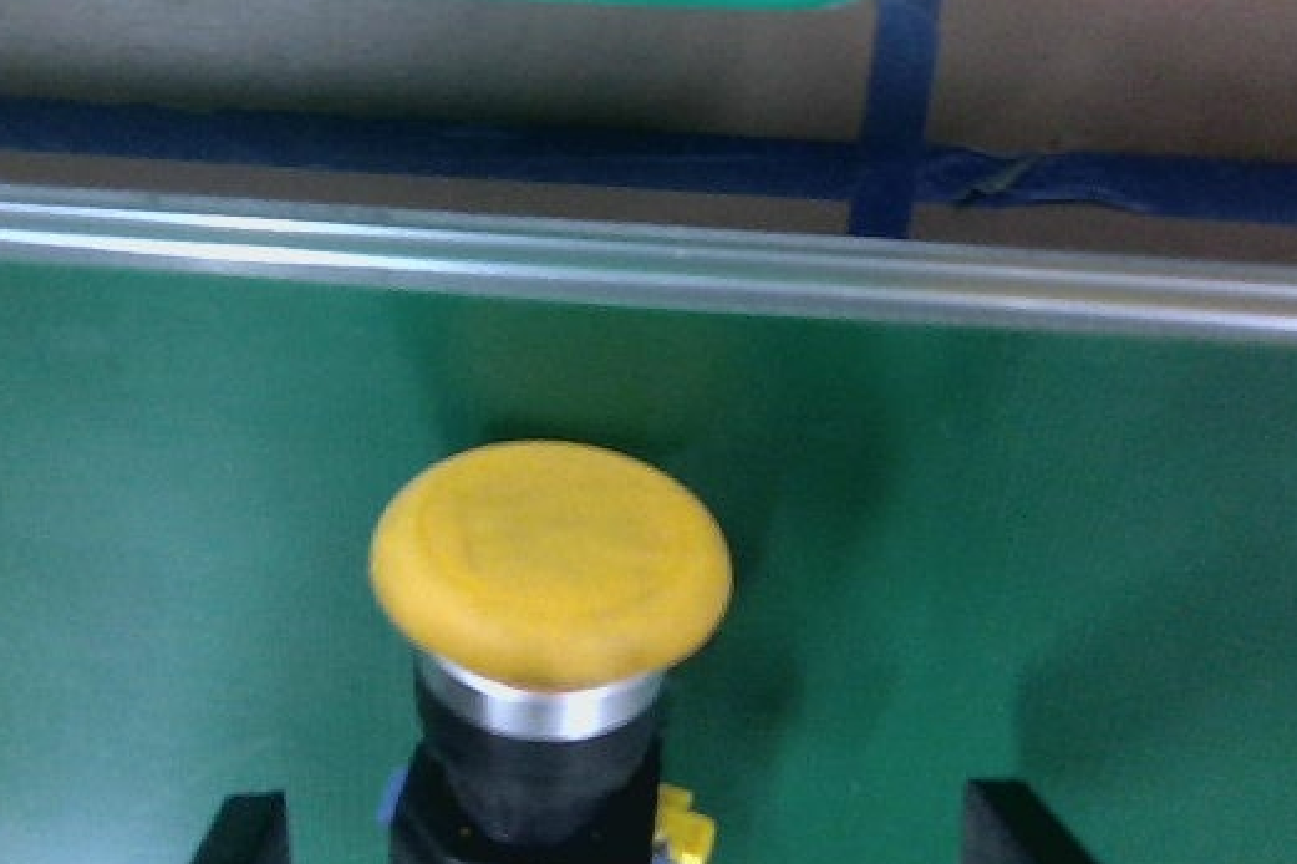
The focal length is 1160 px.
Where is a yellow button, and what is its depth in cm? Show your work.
Position in the image: (553, 566)
Endpoints: (372, 566), (730, 566)
Span in the image = 730 - 372 = 358 px
Actual span ≈ 4.2 cm
Distance from the camera = focal length × actual span / span in the image = 1160 × 4.2 / 358 = 13.6 cm
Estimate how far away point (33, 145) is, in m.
0.210
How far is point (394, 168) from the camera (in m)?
0.202
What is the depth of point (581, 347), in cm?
13.9
